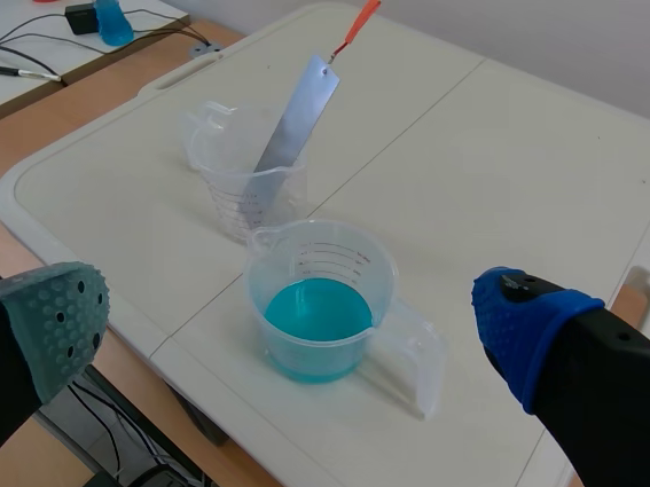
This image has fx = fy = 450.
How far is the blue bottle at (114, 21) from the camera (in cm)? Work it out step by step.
Real span ≈ 5.7 cm
Edge pixels: (99, 24), (126, 19)
Span in the image = sqrt((126 - 99)^2 + (24 - 19)^2) = 27 px
Depth = focal length * real span / span in the image = 450 * 5.7 / 27 = 95.0 cm
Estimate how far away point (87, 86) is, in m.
0.901
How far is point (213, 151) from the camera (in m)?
0.372
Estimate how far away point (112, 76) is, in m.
0.923
